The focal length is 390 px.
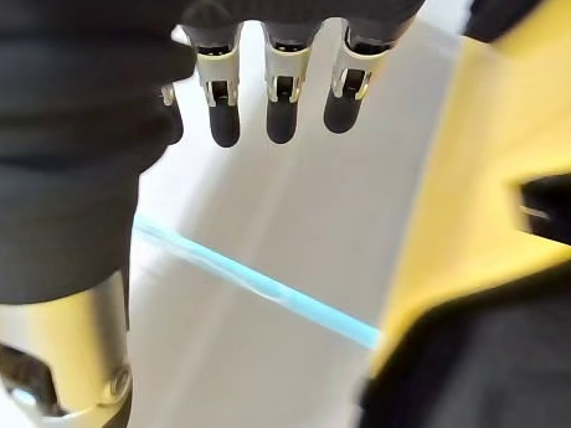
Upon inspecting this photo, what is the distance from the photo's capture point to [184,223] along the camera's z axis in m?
0.508

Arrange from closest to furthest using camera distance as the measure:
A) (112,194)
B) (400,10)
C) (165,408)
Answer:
1. (112,194)
2. (400,10)
3. (165,408)

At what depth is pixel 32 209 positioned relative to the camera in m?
0.066

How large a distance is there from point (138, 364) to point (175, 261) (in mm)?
127

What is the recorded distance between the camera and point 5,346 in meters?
0.086

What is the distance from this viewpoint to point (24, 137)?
0.059 meters

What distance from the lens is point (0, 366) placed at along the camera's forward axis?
0.090 meters

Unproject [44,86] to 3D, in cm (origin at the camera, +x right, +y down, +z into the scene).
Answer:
(-3.5, -1.9, 5.5)

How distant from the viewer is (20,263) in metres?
0.074

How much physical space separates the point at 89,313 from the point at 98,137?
4.4cm

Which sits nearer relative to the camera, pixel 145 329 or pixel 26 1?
pixel 26 1

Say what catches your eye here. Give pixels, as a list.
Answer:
- dark mass (505, 383)

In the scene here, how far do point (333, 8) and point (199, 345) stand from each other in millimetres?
444

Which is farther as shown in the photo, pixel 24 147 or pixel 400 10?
pixel 400 10

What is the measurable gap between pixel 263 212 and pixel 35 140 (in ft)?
1.532

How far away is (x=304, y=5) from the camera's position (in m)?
0.094

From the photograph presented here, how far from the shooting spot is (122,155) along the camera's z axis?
0.072 meters

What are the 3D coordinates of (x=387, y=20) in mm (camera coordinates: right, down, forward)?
(27, -51, 104)
